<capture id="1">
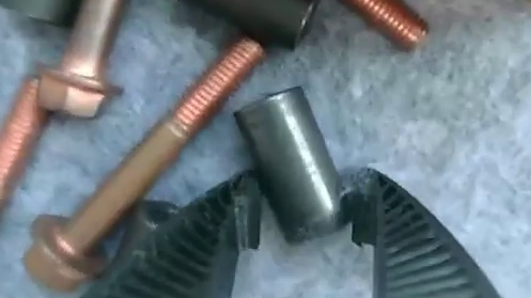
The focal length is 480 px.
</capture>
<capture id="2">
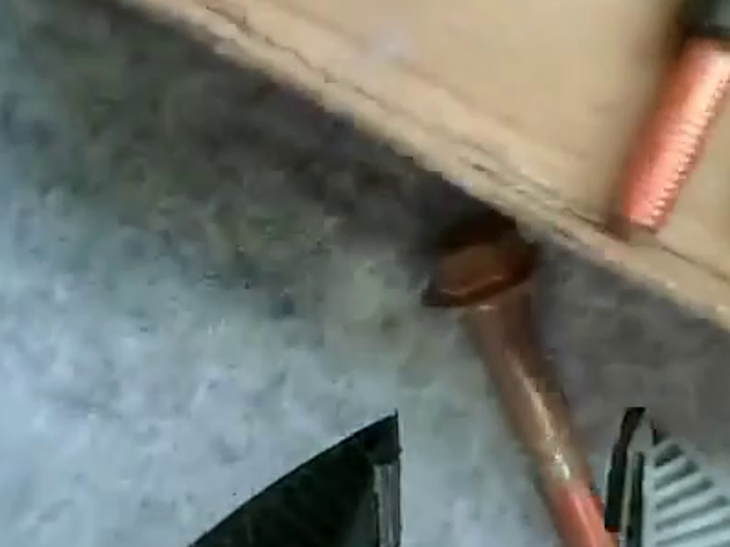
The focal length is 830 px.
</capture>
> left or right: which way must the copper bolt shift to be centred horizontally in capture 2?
Left.
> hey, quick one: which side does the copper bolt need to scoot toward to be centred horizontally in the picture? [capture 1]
Right.
